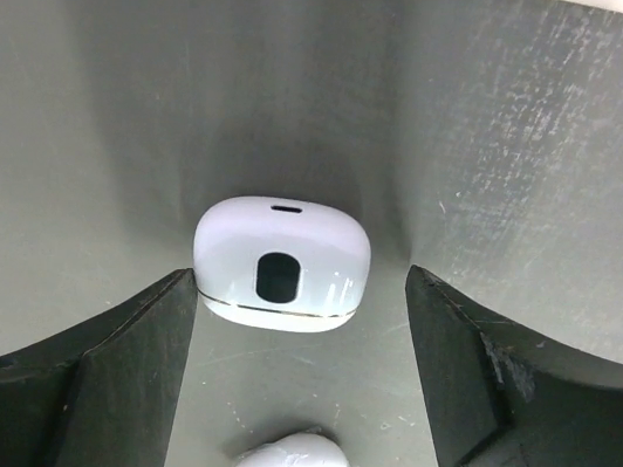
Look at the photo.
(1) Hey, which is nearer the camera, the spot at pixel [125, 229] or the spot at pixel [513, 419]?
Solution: The spot at pixel [513, 419].
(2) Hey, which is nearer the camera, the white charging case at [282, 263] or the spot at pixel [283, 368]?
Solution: The white charging case at [282, 263].
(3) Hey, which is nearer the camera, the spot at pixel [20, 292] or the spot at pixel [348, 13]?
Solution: The spot at pixel [348, 13].
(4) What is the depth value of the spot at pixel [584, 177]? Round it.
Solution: 13 centimeters.
